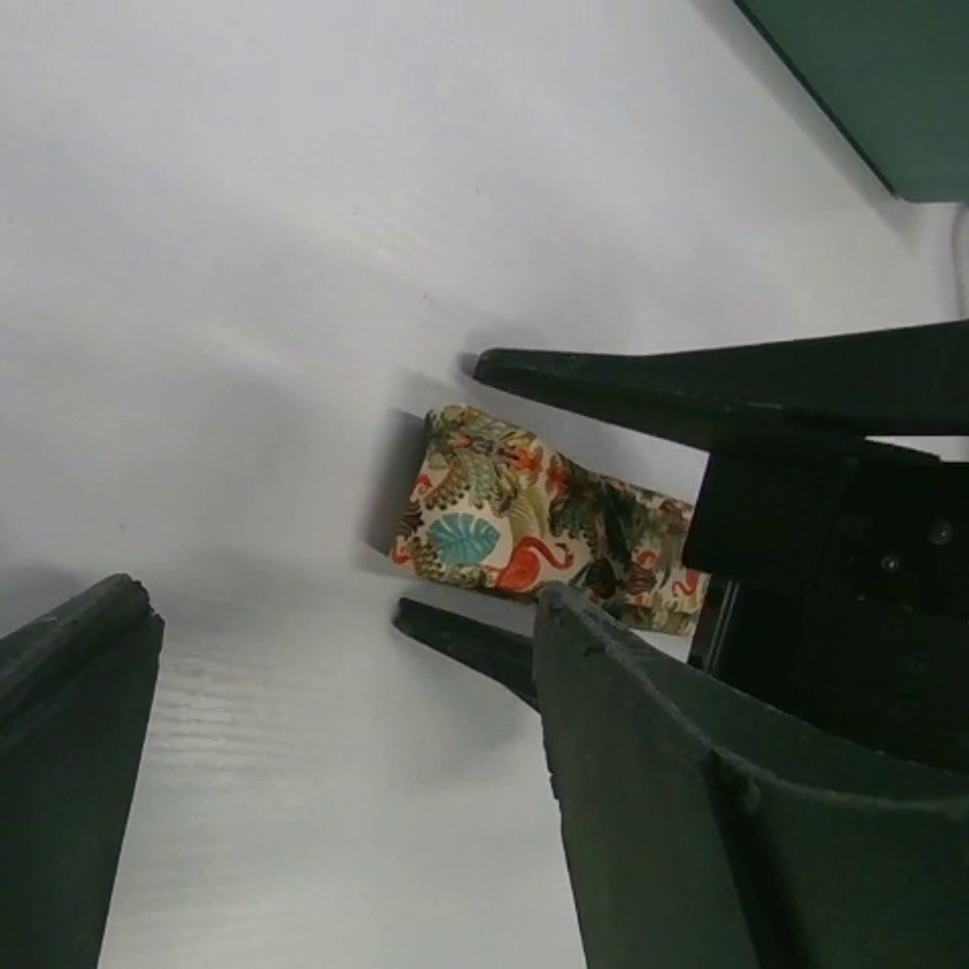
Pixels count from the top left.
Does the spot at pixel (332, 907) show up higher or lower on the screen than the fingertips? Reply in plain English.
In the picture, the spot at pixel (332, 907) appears lower than the fingertips.

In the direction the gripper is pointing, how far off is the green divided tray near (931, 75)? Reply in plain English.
The green divided tray: 9.5 inches.

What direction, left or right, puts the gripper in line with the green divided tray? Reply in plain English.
Going by the photo, right.

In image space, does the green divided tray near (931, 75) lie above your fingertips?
Yes.

